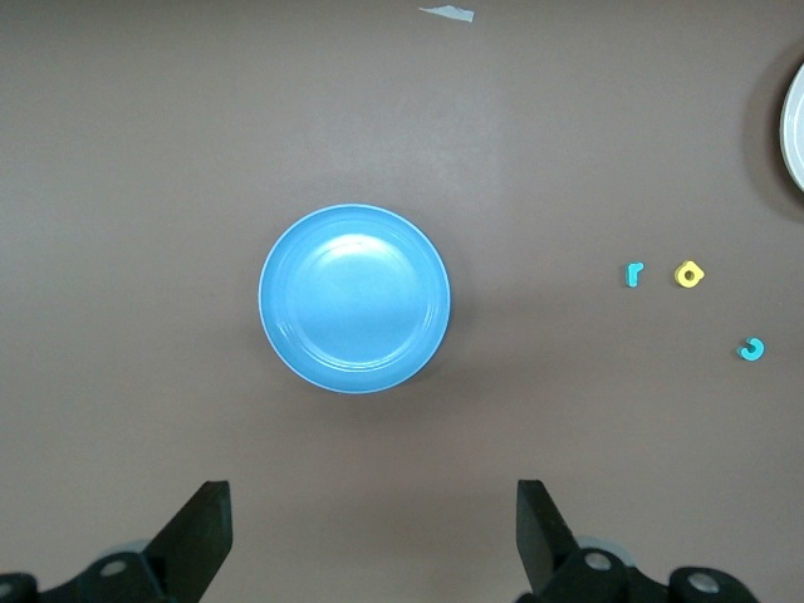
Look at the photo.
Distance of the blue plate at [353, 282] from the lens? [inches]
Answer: Roughly 20.5 in.
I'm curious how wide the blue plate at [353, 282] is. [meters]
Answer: I'd say 0.197 m.
